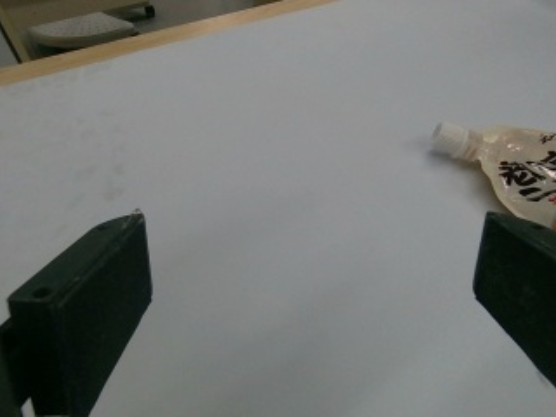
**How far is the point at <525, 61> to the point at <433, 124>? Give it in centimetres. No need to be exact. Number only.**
14

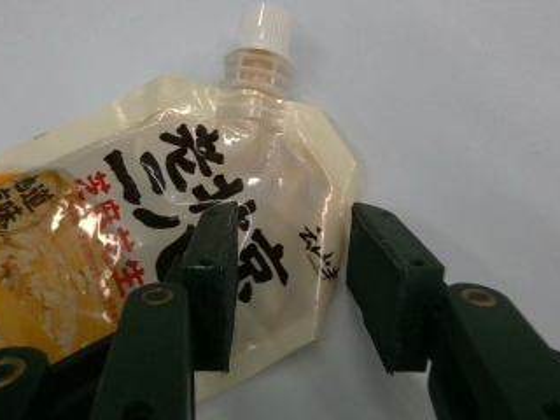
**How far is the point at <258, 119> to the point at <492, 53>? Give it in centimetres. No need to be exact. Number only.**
9

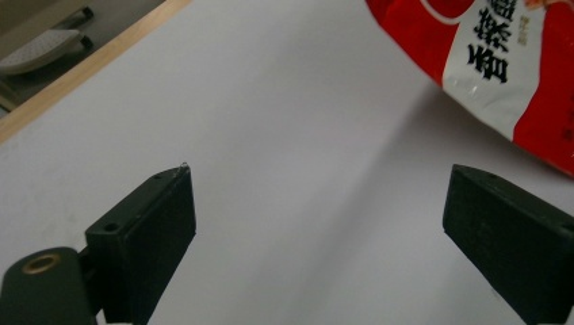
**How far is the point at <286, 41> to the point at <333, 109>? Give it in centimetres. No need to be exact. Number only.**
11

